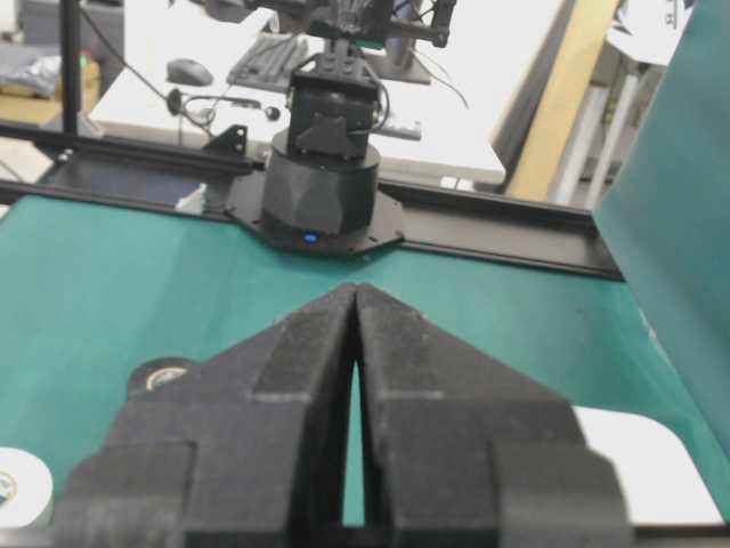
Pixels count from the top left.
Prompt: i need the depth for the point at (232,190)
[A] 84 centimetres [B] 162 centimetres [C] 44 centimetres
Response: A

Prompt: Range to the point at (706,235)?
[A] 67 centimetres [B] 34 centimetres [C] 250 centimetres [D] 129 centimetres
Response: A

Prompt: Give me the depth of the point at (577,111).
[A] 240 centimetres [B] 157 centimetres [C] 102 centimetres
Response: A

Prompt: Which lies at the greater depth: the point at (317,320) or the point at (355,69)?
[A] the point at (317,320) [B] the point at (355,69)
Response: B

